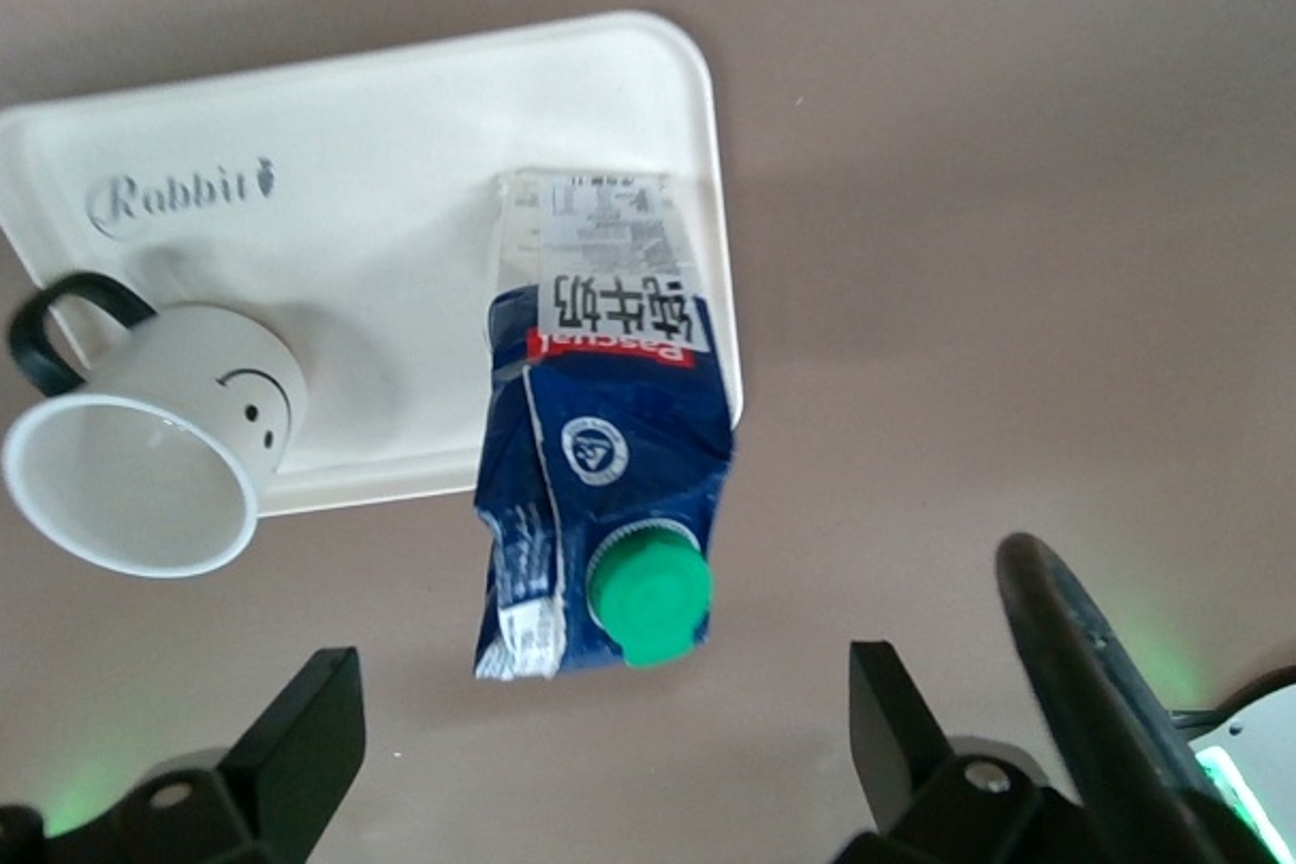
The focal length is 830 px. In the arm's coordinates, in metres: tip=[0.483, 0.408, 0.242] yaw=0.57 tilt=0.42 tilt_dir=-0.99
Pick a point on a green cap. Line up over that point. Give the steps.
Green cap: pixel (652, 581)
Spot straight below the gripper: (606, 633)
Gap right in the image ≈ 0.009 m
Gap up in the image ≈ 0.011 m
Image right, in the arm's axes = (cos(yaw), sin(yaw)) = (cos(0.57), sin(0.57)) = (0.842, 0.540)
Image up, in the arm's axes = (-sin(yaw), cos(yaw)) = (-0.540, 0.842)
Move = gap right × image right + gap up × image up = 0.009 × (0.842, 0.540) + 0.011 × (-0.540, 0.842) = (0.002, 0.014) m
Target = tip + move = (0.483, 0.408) + (0.002, 0.014) = (0.485, 0.422) m
Distance to move = √(0.002² + 0.014²) = 0.014 m
Already lined up (within 0.02 m)? 0.014 < 0.02, so yes
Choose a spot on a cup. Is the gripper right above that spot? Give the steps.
Cup: pixel (146, 464)
Spot straight below the gripper: (606, 633)
Gap right in the image ≈ -0.218 m
Gap up in the image ≈ -0.093 m, after correcting for the viewing angle (in raw pixels, the point is above the landing spot)
Image right, in the arm's axes = (cos(yaw), sin(yaw)) = (cos(0.57), sin(0.57)) = (0.842, 0.540)
Image up, in the arm's axes = (-sin(yaw), cos(yaw)) = (-0.540, 0.842)
Move = gap right × image right + gap up × image up = -0.218 × (0.842, 0.540) + (-0.093) × (-0.540, 0.842) = (-0.133, -0.196) m
Target = tip + move = (0.483, 0.408) + (-0.133, -0.196) = (0.350, 0.212) m
Distance to move = √((-0.133)² + (-0.196)²) = 0.237 m
Lined up (within 0.02 m)? 0.237 ≥ 0.02, so no
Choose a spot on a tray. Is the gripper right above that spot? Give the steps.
Tray: pixel (317, 197)
Spot straight below the gripper: (606, 633)
Gap right in the image ≈ -0.135 m
Gap up in the image ≈ 0.012 m
Image right, in the arm's axes = (cos(yaw), sin(yaw)) = (cos(0.57), sin(0.57)) = (0.842, 0.540)
Image up, in the arm's axes = (-sin(yaw), cos(yaw)) = (-0.540, 0.842)
Move = gap right × image right + gap up × image up = -0.135 × (0.842, 0.540) + 0.012 × (-0.540, 0.842) = (-0.120, -0.063) m
Target = tip + move = (0.483, 0.408) + (-0.120, -0.063) = (0.363, 0.345) m
Distance to move = √((-0.120)² + (-0.063)²) = 0.136 m
Lined up (within 0.02 m)? 0.136 ≥ 0.02, so no
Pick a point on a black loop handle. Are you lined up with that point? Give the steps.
Black loop handle: pixel (37, 357)
Spot straight below the gripper: (606, 633)
Gap right in the image ≈ -0.226 m
Gap up in the image ≈ -0.025 m, after correcting for the viewing angle (in raw pixels, the point is above the landing spot)
Image right, in the arm's axes = (cos(yaw), sin(yaw)) = (cos(0.57), sin(0.57)) = (0.842, 0.540)
Image up, in the arm's axes = (-sin(yaw), cos(yaw)) = (-0.540, 0.842)
Move = gap right × image right + gap up × image up = -0.226 × (0.842, 0.540) + (-0.025) × (-0.540, 0.842) = (-0.177, -0.143) m
Target = tip + move = (0.483, 0.408) + (-0.177, -0.143) = (0.306, 0.265) m
Distance to move = √((-0.177)² + (-0.143)²) = 0.228 m
Lined up (within 0.02 m)? 0.228 ≥ 0.02, so no
